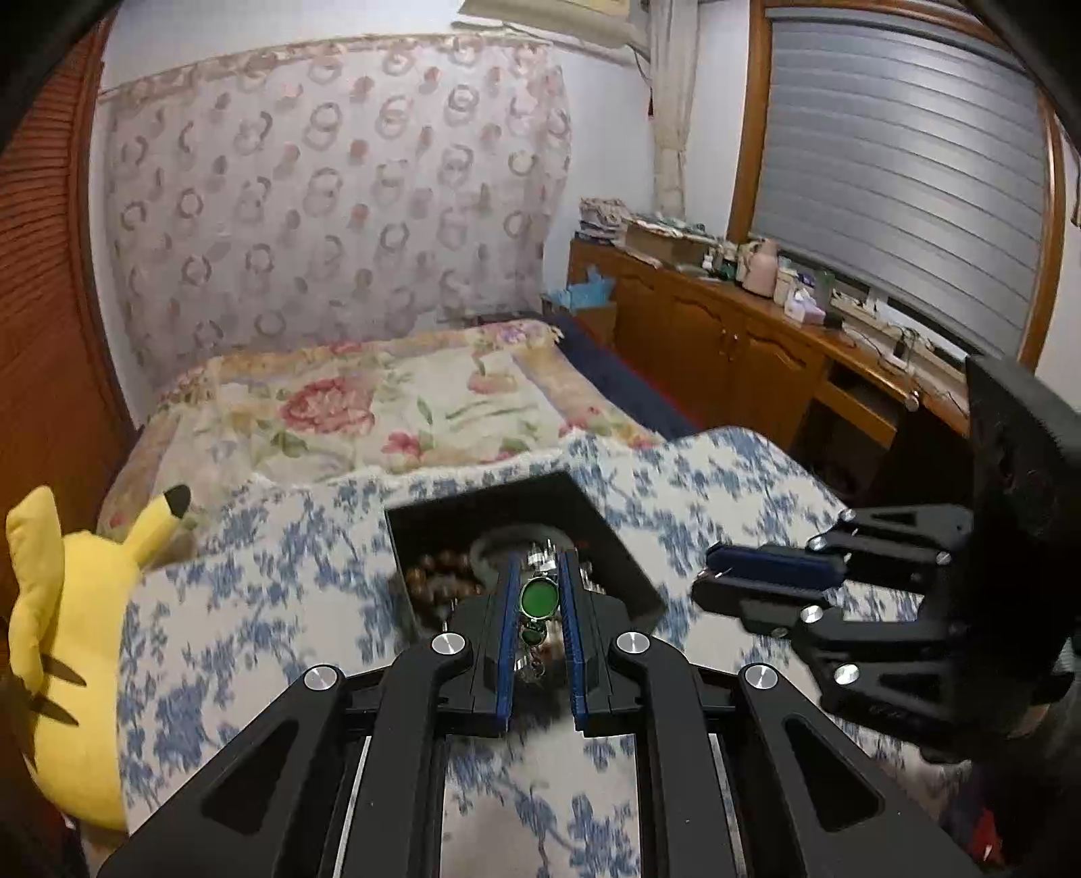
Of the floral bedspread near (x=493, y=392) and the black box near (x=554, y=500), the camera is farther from the floral bedspread.
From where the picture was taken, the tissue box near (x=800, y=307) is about 120.1 centimeters away.
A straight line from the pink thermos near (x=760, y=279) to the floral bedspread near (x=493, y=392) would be 121.2 centimeters long.
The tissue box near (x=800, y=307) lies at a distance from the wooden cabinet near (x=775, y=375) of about 28.1 centimeters.
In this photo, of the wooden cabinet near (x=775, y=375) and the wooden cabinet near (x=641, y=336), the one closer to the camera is the wooden cabinet near (x=775, y=375).
